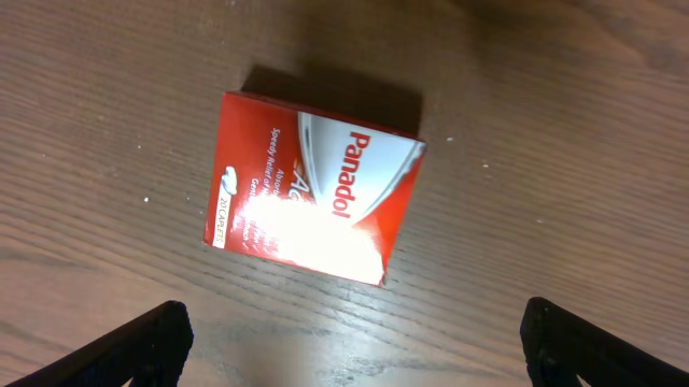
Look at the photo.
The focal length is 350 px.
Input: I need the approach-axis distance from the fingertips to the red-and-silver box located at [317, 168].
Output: Approx. 64 mm.
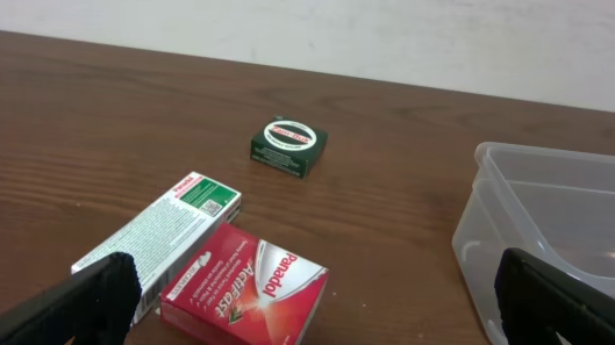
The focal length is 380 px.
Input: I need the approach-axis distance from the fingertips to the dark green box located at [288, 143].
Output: Approx. 276 mm.
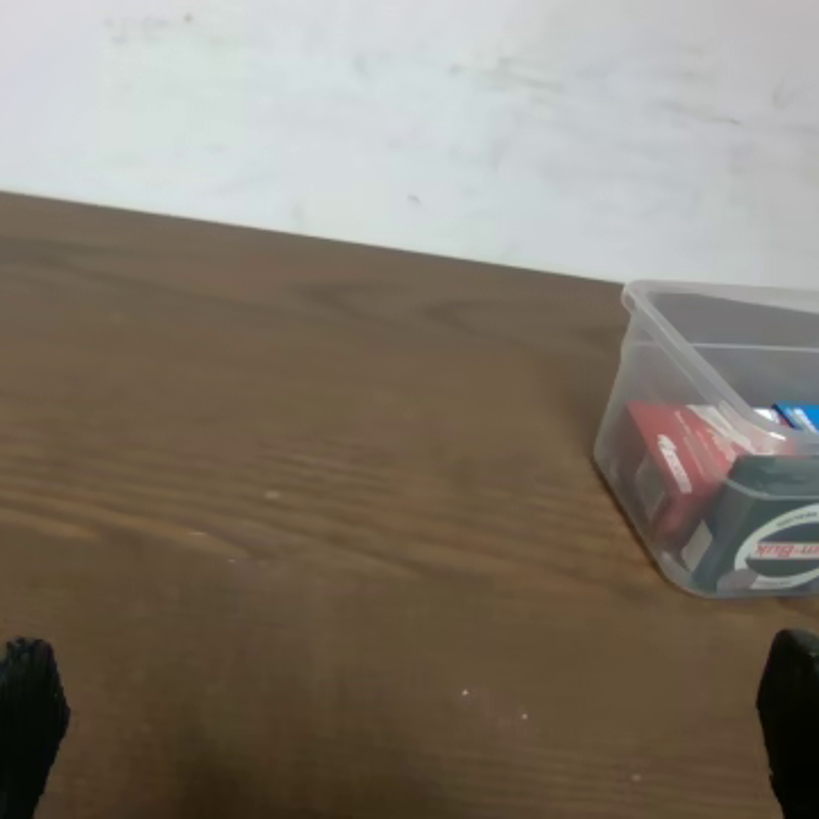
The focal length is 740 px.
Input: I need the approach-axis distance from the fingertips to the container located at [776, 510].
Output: Approx. 177 mm.
